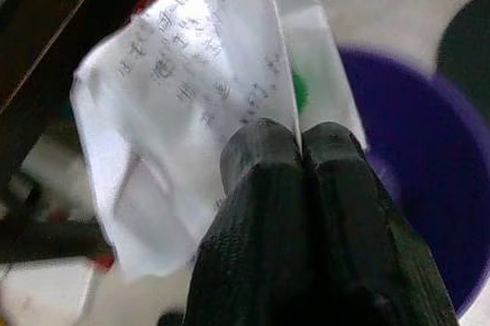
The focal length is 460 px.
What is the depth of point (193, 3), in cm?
13.1
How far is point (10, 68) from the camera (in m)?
0.331
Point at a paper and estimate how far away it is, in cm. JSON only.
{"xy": [210, 61], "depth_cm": 13.0}
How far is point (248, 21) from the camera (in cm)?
12.3
